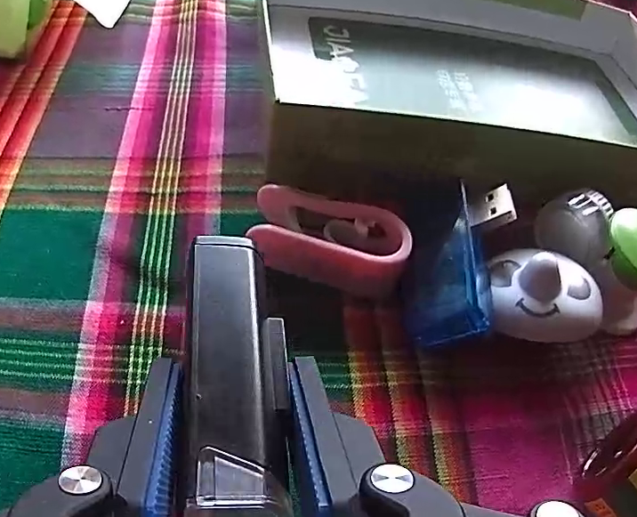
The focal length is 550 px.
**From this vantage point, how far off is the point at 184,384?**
10.9 centimetres

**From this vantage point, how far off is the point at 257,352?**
11.5 centimetres

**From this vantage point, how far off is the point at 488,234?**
17.5 centimetres

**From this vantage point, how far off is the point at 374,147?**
17.8 centimetres

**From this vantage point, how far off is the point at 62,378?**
13.6 centimetres

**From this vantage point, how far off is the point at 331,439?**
9.3 centimetres

